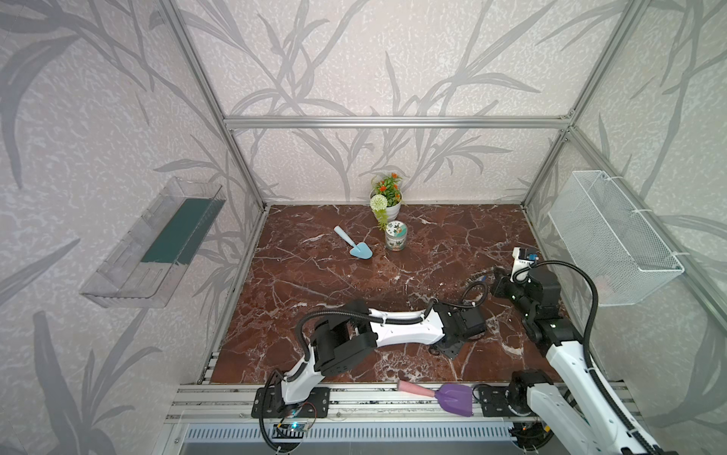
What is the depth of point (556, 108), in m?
0.960
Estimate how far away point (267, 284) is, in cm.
98.5
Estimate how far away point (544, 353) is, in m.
0.569
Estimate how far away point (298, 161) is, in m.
1.118
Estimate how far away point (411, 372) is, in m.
0.804
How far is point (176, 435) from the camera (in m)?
0.708
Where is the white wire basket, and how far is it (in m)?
(613, 264), 0.791 m
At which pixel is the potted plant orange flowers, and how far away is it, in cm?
(386, 196), 106.0 cm
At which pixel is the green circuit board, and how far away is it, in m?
(287, 427), 0.717 m
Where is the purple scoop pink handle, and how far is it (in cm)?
(457, 399), 75.1 cm
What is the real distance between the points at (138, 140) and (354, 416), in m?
0.868
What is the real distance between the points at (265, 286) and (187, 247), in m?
0.389
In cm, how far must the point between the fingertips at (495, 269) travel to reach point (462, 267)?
22.2
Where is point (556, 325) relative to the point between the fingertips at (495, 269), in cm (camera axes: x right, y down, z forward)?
2.7, 8.0, -24.5
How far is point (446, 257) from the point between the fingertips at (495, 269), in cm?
26.3
